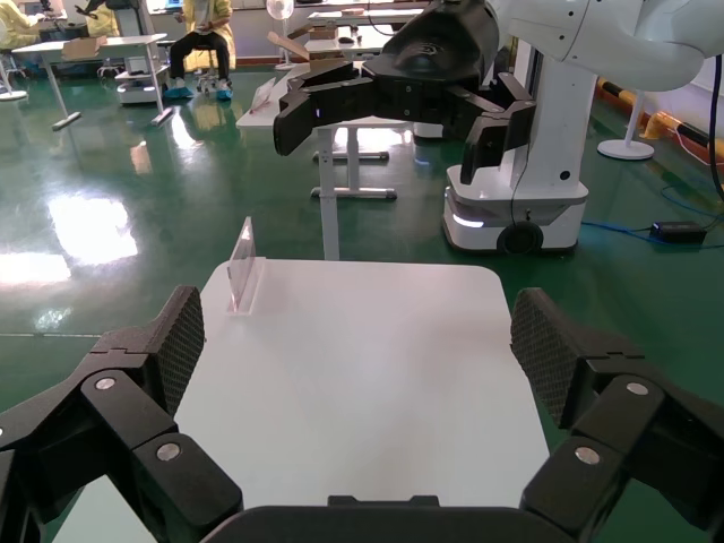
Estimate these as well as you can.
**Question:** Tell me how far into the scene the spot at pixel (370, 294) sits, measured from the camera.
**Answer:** Its depth is about 25.5 inches.

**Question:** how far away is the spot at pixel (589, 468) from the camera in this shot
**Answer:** It's 3.2 inches away.

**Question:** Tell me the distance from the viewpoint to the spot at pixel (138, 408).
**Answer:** Depth: 3.7 inches.

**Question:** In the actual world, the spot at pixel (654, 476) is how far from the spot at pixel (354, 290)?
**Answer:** 21.6 inches or so.

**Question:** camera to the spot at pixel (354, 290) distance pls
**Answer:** 25.7 inches from the camera.

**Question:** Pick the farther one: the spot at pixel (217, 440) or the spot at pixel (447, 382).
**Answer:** The spot at pixel (447, 382) is further away.

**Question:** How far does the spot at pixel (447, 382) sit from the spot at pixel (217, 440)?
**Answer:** Roughly 9.5 inches in a straight line.

